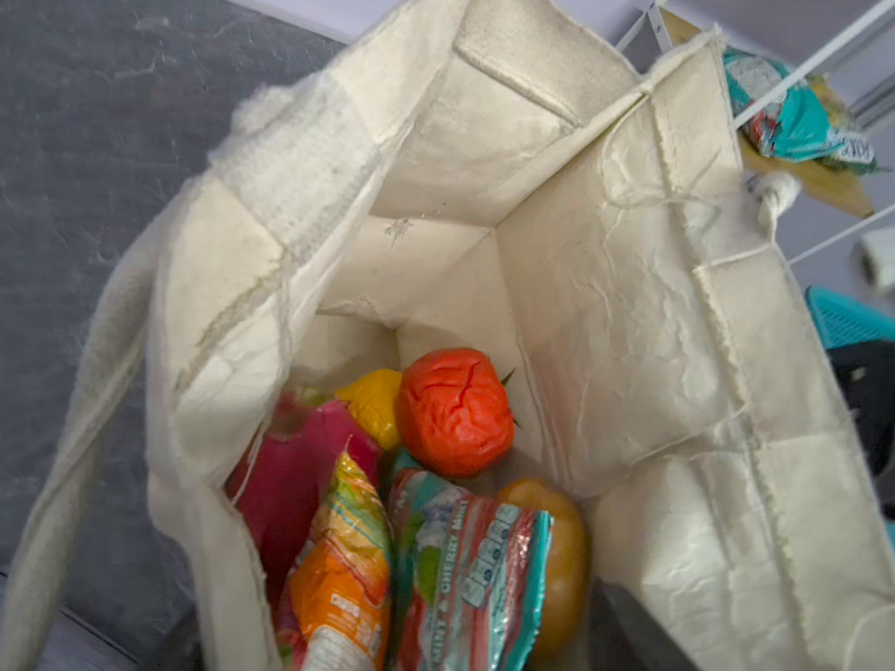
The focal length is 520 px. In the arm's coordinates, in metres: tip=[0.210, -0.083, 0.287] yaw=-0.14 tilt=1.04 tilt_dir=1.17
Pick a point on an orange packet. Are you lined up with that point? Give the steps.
Orange packet: at (340, 616)
Where the gripper would land if lowered straight down: (211, 641)
Offset right in the image ~ 0.018 m
Offset up in the image ~ 0.006 m
Image right, in the arm's axes = (cos(yaw), sin(yaw)) = (cos(-0.14), sin(-0.14)) = (0.990, -0.140)
Image up, in the arm's axes = (-sin(yaw), cos(yaw)) = (0.140, 0.990)
Move = offset right * image right + offset up * image up = 0.018 * (0.990, -0.140) + 0.006 * (0.140, 0.990) = (0.019, 0.003) m
New position = tip + move = (0.210, -0.083) + (0.019, 0.003) = (0.229, -0.080) m
Length of the move = sqrt(0.019**2 + 0.003**2) = 0.019 m
Lined up (within 0.02 m)? 0.019 < 0.02, so yes
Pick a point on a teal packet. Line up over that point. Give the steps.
Teal packet: at (463, 592)
Where the gripper would land if lowered straight down: (211, 641)
Offset right in the image ~ 0.047 m
Offset up in the image ~ 0.011 m
Image right, in the arm's axes = (cos(yaw), sin(yaw)) = (cos(-0.14), sin(-0.14)) = (0.990, -0.140)
Image up, in the arm's axes = (-sin(yaw), cos(yaw)) = (0.140, 0.990)
Move = offset right * image right + offset up * image up = 0.047 * (0.990, -0.140) + 0.011 * (0.140, 0.990) = (0.048, 0.004) m
New position = tip + move = (0.210, -0.083) + (0.048, 0.004) = (0.258, -0.079) m
Length of the move = sqrt(0.048**2 + 0.004**2) = 0.048 m
Lined up before moving (within 0.02 m)? 0.048 >= 0.02, so no
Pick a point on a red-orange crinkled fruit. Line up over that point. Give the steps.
Red-orange crinkled fruit: at (453, 409)
Where the gripper would land if lowered straight down: (211, 641)
Offset right in the image ~ 0.074 m
Offset up in the image ~ 0.087 m
Image right, in the arm's axes = (cos(yaw), sin(yaw)) = (cos(-0.14), sin(-0.14)) = (0.990, -0.140)
Image up, in the arm's axes = (-sin(yaw), cos(yaw)) = (0.140, 0.990)
Move = offset right * image right + offset up * image up = 0.074 * (0.990, -0.140) + 0.087 * (0.140, 0.990) = (0.085, 0.076) m
New position = tip + move = (0.210, -0.083) + (0.085, 0.076) = (0.295, -0.007) m
Length of the move = sqrt(0.085**2 + 0.076**2) = 0.114 m
Lined up before moving (within 0.02 m)? 0.114 >= 0.02, so no
